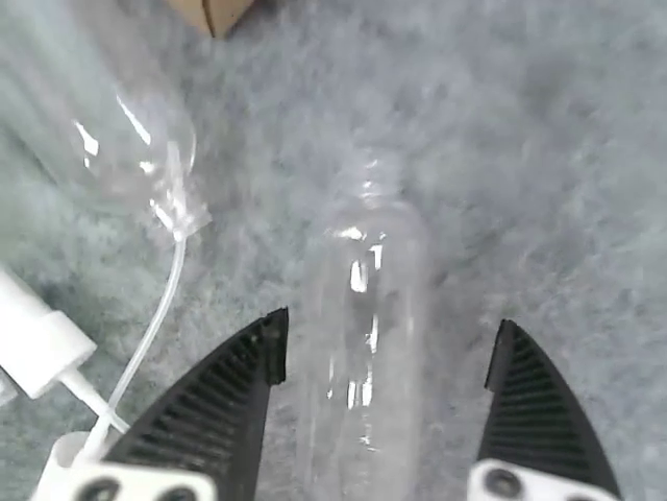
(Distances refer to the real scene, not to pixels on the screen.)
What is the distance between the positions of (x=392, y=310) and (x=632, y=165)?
0.365ft

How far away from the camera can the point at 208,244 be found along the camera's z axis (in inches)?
6.44

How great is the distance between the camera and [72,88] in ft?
0.489

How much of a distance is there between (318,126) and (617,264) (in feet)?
0.434

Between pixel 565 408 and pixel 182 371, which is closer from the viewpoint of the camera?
pixel 565 408

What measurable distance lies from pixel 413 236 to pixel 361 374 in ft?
0.183

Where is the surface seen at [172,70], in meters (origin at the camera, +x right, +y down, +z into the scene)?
(-0.056, -0.059, 0.154)

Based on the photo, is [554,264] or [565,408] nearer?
[565,408]

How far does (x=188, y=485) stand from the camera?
0.243ft

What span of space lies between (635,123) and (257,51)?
5.74 inches

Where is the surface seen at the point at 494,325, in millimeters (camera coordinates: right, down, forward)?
(60, 29, 186)

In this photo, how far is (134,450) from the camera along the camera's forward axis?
0.081m

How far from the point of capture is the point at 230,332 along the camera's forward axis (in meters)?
0.169

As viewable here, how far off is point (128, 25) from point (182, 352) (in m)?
0.109

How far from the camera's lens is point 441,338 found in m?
0.183

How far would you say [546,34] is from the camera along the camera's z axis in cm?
17.3

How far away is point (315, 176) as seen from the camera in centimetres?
16.7

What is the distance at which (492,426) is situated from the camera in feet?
0.301

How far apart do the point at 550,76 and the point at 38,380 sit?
0.200m

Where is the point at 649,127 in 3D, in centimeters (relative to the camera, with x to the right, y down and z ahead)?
(12.0, -4.8, 18.5)

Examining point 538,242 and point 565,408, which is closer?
point 565,408
